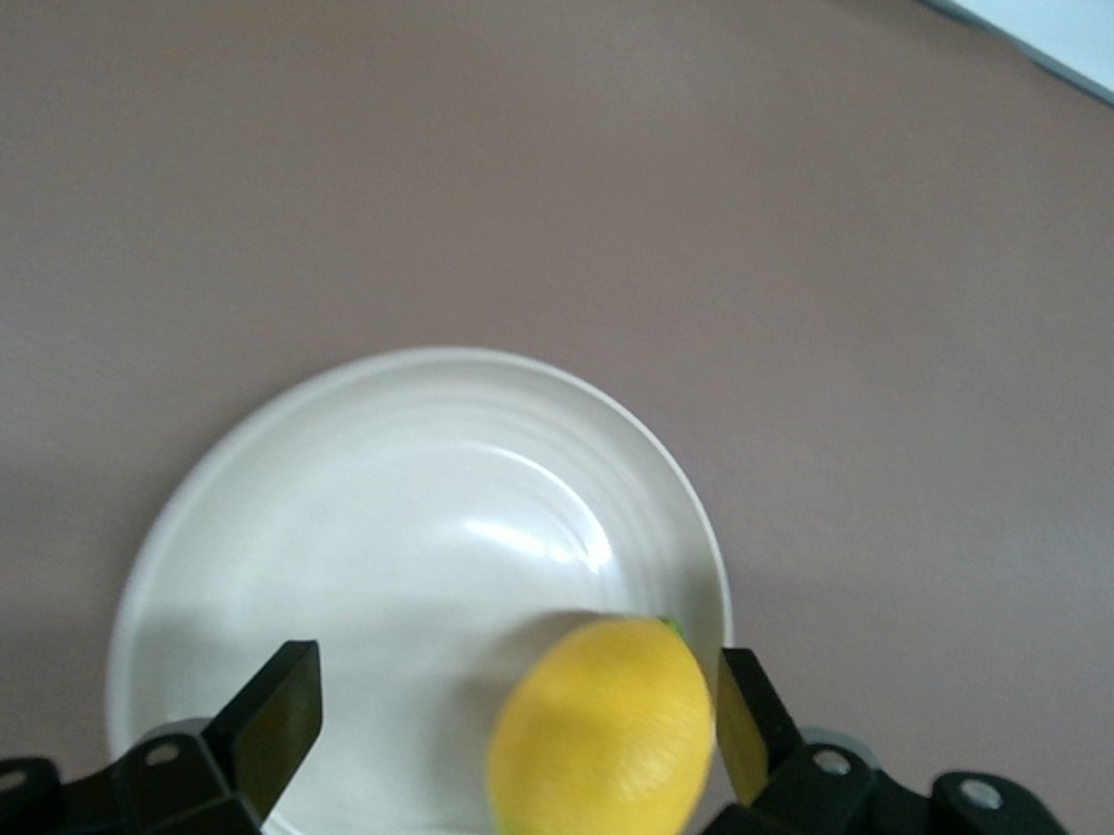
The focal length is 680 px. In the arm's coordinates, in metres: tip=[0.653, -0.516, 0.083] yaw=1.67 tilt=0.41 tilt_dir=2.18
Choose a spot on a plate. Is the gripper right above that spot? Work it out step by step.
Plate: pixel (314, 521)
Spot straight below the gripper: (461, 631)
Offset right in the image: about -0.047 m
Offset up in the image: about 0.039 m
Image right, in the arm's axes = (cos(yaw), sin(yaw)) = (cos(1.67), sin(1.67)) = (-0.099, 0.995)
Image up, in the arm's axes = (-sin(yaw), cos(yaw)) = (-0.995, -0.099)
Move = offset right * image right + offset up * image up = -0.047 * (-0.099, 0.995) + 0.039 * (-0.995, -0.099) = (-0.034, -0.051) m
Target = tip + move = (0.653, -0.516) + (-0.034, -0.051) = (0.619, -0.567) m
Distance to move = sqrt((-0.034)^2 + (-0.051)^2) = 0.061 m
Lined up (within 0.02 m)? 0.061 >= 0.02, so no
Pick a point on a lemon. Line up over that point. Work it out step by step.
Lemon: pixel (601, 729)
Spot straight below the gripper: (461, 631)
Offset right in the image: about 0.028 m
Offset up in the image: about -0.021 m
Image right, in the arm's axes = (cos(yaw), sin(yaw)) = (cos(1.67), sin(1.67)) = (-0.099, 0.995)
Image up, in the arm's axes = (-sin(yaw), cos(yaw)) = (-0.995, -0.099)
Move = offset right * image right + offset up * image up = 0.028 * (-0.099, 0.995) + (-0.021) * (-0.995, -0.099) = (0.018, 0.030) m
Target = tip + move = (0.653, -0.516) + (0.018, 0.030) = (0.671, -0.486) m
Distance to move = sqrt(0.018^2 + 0.030^2) = 0.035 m
Lined up to begin with (within 0.02 m)? 0.035 >= 0.02, so no
